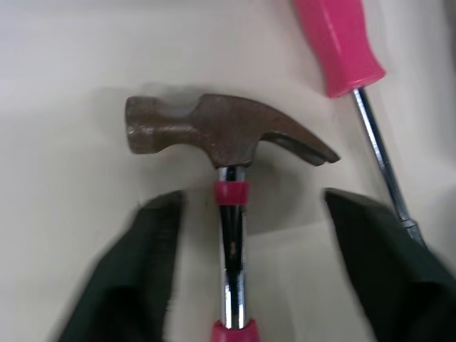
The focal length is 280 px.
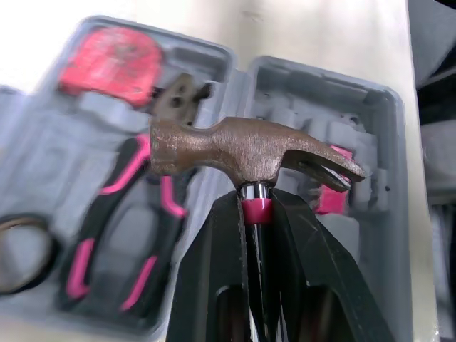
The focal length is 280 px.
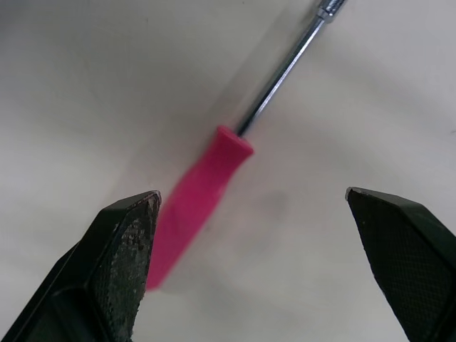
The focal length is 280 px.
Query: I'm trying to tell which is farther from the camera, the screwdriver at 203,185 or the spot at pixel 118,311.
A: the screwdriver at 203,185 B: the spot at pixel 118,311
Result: A: the screwdriver at 203,185
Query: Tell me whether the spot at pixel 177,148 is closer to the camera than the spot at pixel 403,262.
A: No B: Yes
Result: A: No
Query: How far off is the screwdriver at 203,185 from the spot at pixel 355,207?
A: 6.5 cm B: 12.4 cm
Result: A: 6.5 cm
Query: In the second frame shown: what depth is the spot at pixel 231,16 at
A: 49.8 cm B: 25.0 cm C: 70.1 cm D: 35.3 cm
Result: B: 25.0 cm
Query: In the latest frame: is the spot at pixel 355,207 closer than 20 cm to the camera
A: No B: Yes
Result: B: Yes
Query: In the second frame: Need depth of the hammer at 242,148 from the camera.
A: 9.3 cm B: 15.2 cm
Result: A: 9.3 cm
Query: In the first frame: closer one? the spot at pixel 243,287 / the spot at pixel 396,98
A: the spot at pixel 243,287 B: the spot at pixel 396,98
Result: A: the spot at pixel 243,287
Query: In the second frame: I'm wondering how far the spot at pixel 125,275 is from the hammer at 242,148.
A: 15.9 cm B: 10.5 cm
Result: B: 10.5 cm
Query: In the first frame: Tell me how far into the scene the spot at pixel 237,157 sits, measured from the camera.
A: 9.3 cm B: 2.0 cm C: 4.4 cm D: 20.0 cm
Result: A: 9.3 cm
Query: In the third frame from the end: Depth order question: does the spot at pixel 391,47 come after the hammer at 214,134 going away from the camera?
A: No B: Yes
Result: B: Yes
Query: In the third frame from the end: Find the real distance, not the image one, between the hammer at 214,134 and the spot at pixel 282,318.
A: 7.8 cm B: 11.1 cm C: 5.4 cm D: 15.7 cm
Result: A: 7.8 cm
